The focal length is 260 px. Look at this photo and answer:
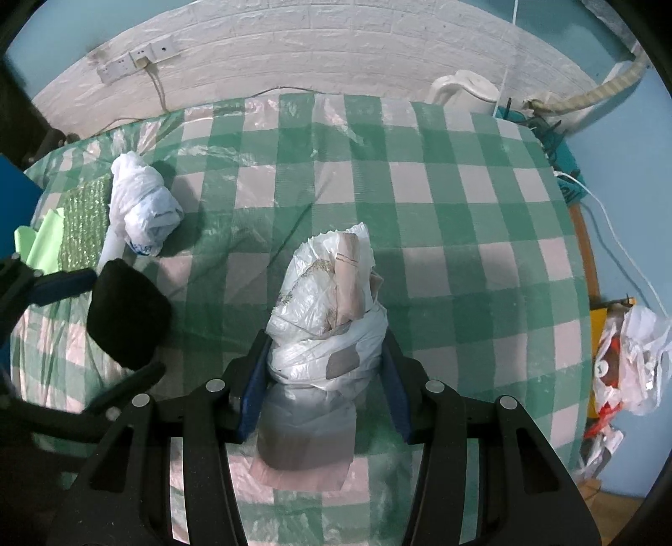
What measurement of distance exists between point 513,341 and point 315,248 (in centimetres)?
15.3

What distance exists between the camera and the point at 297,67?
1.811 feet

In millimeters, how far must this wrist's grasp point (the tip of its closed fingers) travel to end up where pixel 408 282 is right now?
69

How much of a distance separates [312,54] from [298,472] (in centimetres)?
78.6

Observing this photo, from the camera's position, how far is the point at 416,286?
0.528 ft

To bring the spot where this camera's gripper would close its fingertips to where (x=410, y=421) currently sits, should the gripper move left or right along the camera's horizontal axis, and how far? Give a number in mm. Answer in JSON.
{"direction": "right", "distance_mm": 24}

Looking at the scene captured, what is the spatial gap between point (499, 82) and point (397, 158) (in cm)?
70.6

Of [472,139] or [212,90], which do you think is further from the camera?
[212,90]

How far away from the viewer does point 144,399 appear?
6.2 cm

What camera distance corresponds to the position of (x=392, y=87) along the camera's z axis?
595 millimetres

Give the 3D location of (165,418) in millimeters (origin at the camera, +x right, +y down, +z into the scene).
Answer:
(-50, 46, 61)

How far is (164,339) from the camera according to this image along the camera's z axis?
0.15 meters

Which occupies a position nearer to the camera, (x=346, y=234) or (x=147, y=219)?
(x=346, y=234)

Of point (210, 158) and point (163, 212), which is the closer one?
point (163, 212)

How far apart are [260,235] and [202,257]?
4.4 centimetres

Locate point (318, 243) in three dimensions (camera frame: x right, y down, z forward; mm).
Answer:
(-3, -11, 104)

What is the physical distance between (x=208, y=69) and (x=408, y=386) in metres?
0.86

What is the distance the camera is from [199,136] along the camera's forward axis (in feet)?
0.60

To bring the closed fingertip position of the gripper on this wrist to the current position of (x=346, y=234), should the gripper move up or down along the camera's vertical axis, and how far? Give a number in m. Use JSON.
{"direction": "up", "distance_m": 0.051}

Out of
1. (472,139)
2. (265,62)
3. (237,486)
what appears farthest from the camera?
(265,62)

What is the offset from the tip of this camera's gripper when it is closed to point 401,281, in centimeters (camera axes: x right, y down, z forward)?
(4.8, -3.0, 3.3)

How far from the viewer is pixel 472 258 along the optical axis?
0.534 feet

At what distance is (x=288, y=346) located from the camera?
93mm

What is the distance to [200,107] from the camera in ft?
0.59

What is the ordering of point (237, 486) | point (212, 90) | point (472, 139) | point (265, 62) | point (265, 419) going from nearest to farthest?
point (265, 419) → point (237, 486) → point (472, 139) → point (265, 62) → point (212, 90)

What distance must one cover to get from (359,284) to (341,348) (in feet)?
0.08

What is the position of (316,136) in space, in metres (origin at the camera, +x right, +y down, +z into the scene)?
(-0.006, -0.105, 0.182)
